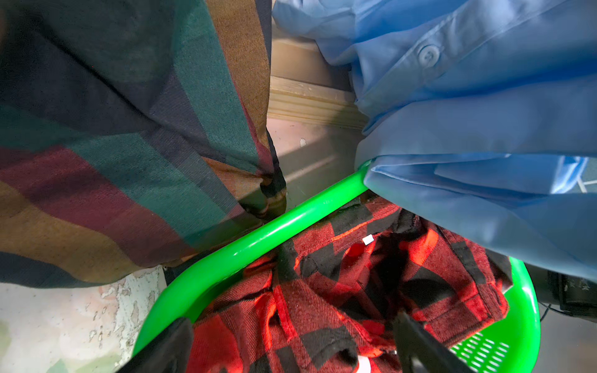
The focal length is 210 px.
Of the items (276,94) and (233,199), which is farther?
(276,94)

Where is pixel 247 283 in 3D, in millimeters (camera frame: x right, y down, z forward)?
(-36, 63, 169)

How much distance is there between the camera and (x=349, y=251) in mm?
221

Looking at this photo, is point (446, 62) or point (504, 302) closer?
point (446, 62)

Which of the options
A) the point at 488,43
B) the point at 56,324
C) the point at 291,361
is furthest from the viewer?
the point at 56,324

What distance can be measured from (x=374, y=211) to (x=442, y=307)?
102mm

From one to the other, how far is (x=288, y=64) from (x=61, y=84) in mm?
207

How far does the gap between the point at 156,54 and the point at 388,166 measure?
163mm

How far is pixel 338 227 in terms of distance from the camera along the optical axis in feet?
0.609

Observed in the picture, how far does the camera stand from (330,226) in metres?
0.184

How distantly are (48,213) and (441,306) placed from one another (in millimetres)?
297

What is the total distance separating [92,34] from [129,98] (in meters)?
0.029

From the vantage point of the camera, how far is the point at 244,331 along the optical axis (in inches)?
5.87

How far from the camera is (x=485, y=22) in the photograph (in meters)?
0.114

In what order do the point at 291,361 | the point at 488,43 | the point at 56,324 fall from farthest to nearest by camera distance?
the point at 56,324
the point at 291,361
the point at 488,43

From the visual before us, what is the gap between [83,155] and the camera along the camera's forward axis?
116 mm

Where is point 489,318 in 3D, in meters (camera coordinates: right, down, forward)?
(0.166, 0.093, 0.175)

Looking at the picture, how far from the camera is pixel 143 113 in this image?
110 mm

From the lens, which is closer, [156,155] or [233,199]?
[156,155]

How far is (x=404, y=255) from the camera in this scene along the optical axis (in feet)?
0.736

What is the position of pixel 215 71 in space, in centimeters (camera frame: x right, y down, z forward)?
(-4.5, -7.1, 12.3)

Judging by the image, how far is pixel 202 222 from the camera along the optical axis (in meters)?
0.162

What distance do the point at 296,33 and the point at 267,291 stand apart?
246 millimetres
